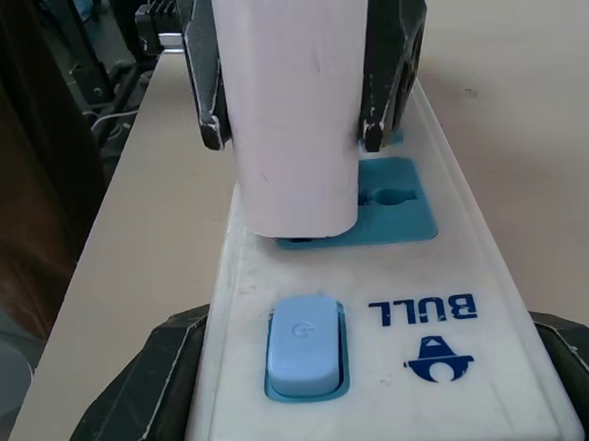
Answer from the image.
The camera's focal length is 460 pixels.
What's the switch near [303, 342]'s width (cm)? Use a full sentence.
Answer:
A gripper closing on the switch near [303, 342] needs an opening of about 1.1 cm.
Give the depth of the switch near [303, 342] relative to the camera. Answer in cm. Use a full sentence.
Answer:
Measured from the camera, the switch near [303, 342] is 7.0 cm away.
